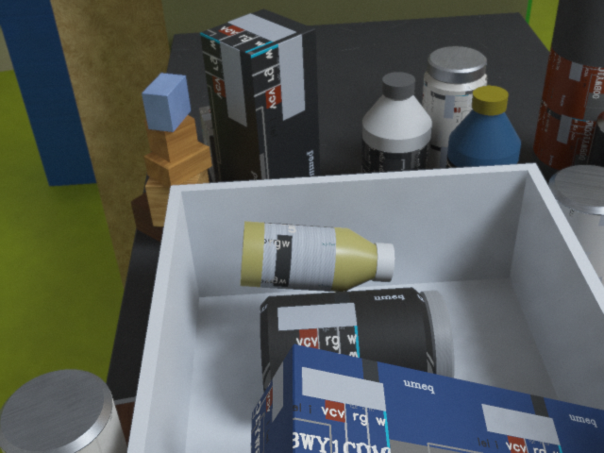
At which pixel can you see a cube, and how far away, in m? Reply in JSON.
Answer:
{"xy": [174, 141], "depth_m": 0.654}

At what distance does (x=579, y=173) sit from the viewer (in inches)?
23.37

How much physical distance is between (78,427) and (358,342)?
0.635 feet

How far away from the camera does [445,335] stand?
1.696ft

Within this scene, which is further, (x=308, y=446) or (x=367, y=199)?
(x=367, y=199)

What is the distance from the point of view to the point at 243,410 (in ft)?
1.862

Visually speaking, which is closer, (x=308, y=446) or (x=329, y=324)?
(x=308, y=446)

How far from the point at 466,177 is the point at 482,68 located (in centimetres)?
14.5

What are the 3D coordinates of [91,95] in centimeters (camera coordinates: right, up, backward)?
(-41.7, 25.9, -146.5)

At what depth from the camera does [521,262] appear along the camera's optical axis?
0.635 meters

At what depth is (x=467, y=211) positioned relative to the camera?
2.051 feet

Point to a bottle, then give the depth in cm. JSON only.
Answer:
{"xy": [311, 258], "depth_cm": 54.3}

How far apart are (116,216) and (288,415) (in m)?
1.348

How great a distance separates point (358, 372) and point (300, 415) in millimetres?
46

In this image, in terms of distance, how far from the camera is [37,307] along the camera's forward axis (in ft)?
6.374

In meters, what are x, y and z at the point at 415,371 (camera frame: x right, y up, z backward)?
(0.063, -0.080, -0.408)

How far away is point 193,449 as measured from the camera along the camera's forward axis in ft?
1.775

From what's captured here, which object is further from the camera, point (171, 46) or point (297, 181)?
point (171, 46)

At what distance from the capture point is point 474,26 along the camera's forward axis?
44.49 inches
